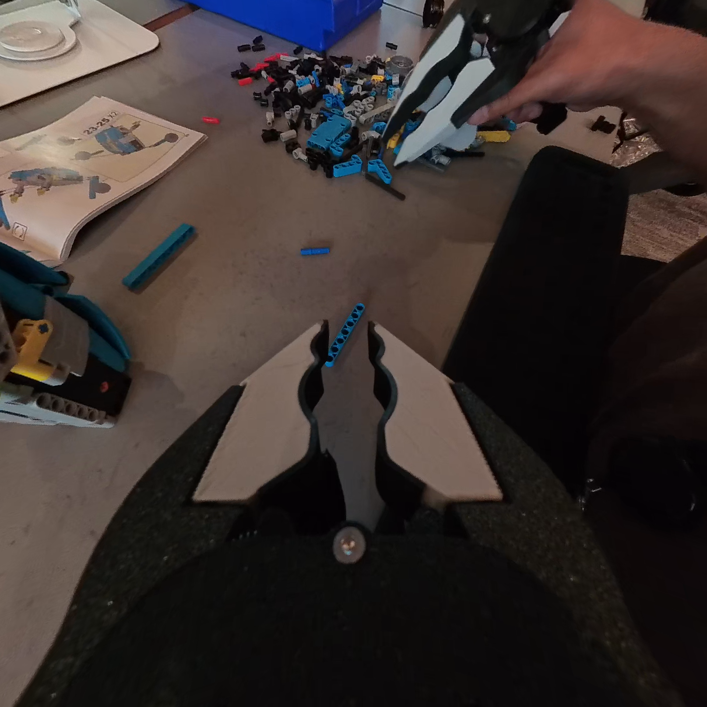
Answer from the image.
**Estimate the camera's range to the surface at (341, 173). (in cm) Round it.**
29cm

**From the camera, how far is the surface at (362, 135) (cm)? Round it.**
32cm

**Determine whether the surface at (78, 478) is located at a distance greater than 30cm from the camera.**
no

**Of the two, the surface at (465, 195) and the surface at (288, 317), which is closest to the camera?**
the surface at (288, 317)

